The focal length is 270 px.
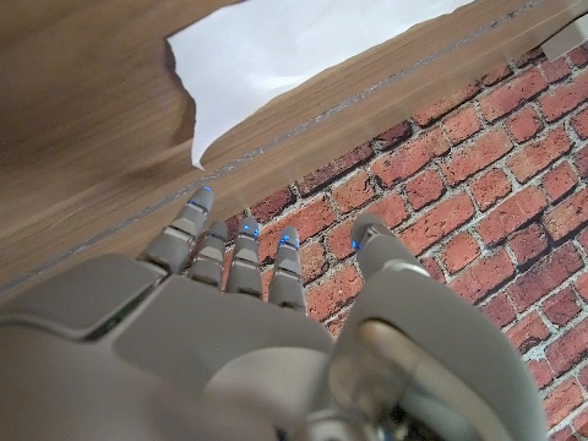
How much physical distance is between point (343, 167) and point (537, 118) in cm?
46.2

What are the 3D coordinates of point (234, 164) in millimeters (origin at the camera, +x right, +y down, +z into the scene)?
(-59, -51, 268)

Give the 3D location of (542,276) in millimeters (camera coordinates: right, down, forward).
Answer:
(513, 108, 583)

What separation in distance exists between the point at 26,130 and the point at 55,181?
45 millimetres

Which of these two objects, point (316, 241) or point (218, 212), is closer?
point (218, 212)

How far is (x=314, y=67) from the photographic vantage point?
0.186 m

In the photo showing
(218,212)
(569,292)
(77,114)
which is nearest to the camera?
(77,114)

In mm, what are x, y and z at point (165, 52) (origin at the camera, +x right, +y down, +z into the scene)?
(-52, -63, 110)

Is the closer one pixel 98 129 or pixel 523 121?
pixel 98 129

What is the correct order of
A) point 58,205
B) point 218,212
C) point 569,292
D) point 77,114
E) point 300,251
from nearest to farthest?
point 77,114, point 58,205, point 218,212, point 300,251, point 569,292

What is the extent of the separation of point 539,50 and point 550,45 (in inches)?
0.73

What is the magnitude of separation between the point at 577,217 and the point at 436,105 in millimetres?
377

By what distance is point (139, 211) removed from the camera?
0.796 ft

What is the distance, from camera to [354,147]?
55.2cm

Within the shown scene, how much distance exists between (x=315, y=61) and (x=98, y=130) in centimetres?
13.1

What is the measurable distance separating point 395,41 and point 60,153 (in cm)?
23.3

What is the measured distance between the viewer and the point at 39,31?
80mm

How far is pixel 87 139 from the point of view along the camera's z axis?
5.06 inches

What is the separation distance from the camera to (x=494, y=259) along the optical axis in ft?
1.884

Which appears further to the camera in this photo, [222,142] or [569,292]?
[569,292]

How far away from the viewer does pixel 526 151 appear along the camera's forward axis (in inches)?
24.43

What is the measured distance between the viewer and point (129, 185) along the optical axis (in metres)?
0.191

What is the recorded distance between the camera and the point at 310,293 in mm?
517
